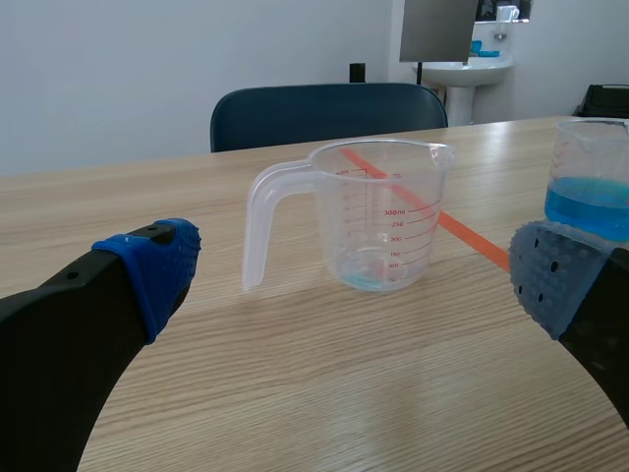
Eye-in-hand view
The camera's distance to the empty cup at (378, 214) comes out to 230 mm.
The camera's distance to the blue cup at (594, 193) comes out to 300 mm.
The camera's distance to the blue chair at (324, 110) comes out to 703 mm.
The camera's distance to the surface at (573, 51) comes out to 2152 mm.
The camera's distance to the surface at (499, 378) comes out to 200 mm.
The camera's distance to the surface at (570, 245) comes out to 83 mm.
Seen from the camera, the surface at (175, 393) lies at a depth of 195 mm.
